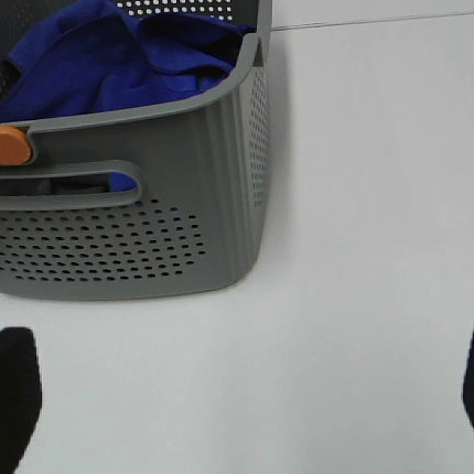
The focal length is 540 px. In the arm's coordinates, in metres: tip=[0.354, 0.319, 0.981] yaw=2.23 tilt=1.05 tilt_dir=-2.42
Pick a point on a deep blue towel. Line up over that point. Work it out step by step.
Deep blue towel: pixel (110, 52)
Spot straight below the gripper: below the image
Offset right in the image ≈ -0.145 m
Offset up in the image ≈ 0.383 m
Image right, in the arm's axes = (cos(yaw), sin(yaw)) = (cos(2.23), sin(2.23)) = (-0.612, 0.790)
Image up, in the arm's axes = (-sin(yaw), cos(yaw)) = (-0.790, -0.612)
Move = offset right × image right + offset up × image up = -0.145 × (-0.612, 0.790) + 0.383 × (-0.790, -0.612) = (-0.214, -0.349) m
Target = tip + move = (0.354, 0.319) + (-0.214, -0.349) = (0.140, -0.030) m
Length of the move = √((-0.214)² + (-0.349)²) = 0.409 m
Already lined up (within 0.02 m)? 0.409 ≥ 0.02, so no
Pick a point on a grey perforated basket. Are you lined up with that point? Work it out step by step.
Grey perforated basket: pixel (121, 218)
Spot straight below the gripper: below the image
Offset right in the image ≈ -0.099 m
Offset up in the image ≈ 0.174 m
Image right, in the arm's axes = (cos(yaw), sin(yaw)) = (cos(2.23), sin(2.23)) = (-0.612, 0.790)
Image up, in the arm's axes = (-sin(yaw), cos(yaw)) = (-0.790, -0.612)
Move = offset right × image right + offset up × image up = -0.099 × (-0.612, 0.790) + 0.174 × (-0.790, -0.612) = (-0.077, -0.185) m
Target = tip + move = (0.354, 0.319) + (-0.077, -0.185) = (0.277, 0.134) m
Length of the move = √((-0.077)² + (-0.185)²) = 0.200 m
Lined up (within 0.02 m)? 0.200 ≥ 0.02, so no
